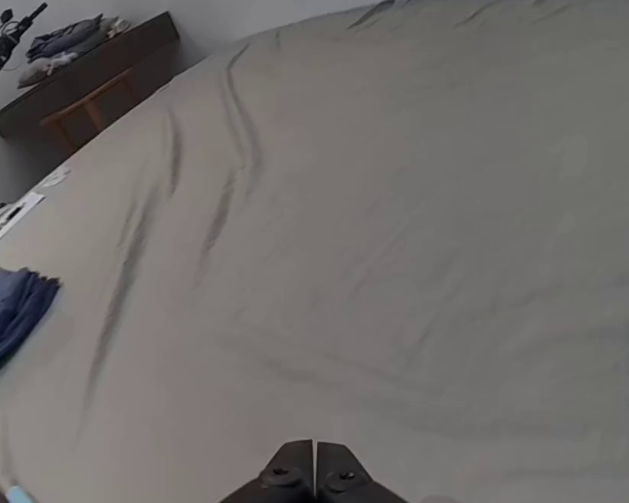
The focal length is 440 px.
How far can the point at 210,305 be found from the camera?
0.419 m

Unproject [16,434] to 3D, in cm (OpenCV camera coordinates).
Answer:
(-31.8, 19.2, 36.6)

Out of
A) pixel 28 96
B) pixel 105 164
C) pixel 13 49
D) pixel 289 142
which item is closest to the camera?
pixel 289 142

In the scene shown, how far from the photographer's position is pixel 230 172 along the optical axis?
635 millimetres

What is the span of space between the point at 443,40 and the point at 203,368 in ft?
2.657

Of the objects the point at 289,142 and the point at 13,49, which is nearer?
the point at 289,142

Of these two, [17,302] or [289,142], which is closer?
[17,302]

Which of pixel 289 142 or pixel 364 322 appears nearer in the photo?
pixel 364 322

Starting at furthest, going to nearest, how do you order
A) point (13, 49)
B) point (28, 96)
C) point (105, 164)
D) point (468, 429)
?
1. point (28, 96)
2. point (13, 49)
3. point (105, 164)
4. point (468, 429)

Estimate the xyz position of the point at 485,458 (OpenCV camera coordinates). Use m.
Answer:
(0.102, 0.123, 0.227)

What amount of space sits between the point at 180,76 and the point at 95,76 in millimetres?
344

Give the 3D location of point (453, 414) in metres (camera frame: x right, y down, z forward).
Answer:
(0.089, 0.104, 0.256)

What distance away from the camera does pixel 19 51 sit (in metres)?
1.807

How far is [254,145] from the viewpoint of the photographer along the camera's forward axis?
2.244ft

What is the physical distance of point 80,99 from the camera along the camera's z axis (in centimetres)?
139.8

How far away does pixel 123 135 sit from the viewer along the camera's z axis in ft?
3.555

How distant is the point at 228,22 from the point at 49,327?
1480 mm

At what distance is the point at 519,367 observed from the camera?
0.864 ft

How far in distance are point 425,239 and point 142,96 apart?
5.878ft

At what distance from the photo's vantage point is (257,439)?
28.8 cm

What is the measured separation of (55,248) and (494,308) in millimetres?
696

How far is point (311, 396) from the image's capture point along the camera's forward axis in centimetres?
30.2
